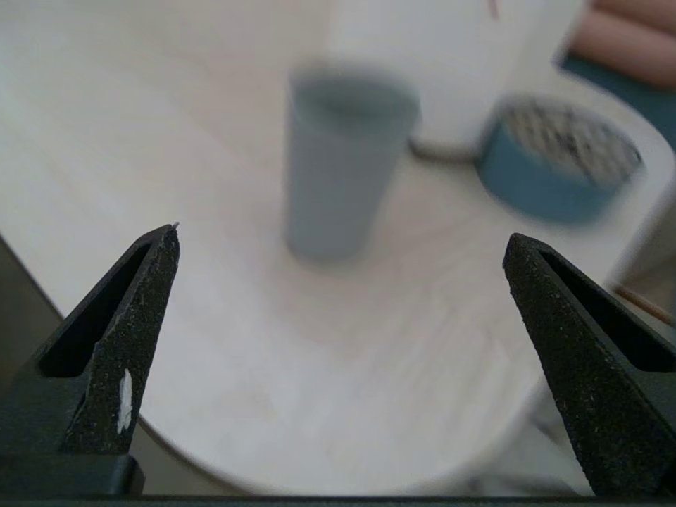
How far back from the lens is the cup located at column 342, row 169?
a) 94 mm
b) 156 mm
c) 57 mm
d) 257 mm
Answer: d
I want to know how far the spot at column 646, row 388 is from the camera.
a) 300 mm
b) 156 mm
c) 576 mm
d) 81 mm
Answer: d
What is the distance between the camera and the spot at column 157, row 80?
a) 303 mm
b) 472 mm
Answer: b
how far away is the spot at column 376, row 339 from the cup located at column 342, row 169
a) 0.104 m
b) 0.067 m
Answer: a
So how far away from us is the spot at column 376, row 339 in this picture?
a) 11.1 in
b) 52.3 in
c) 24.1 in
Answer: a
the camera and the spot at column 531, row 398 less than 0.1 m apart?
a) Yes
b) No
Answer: b
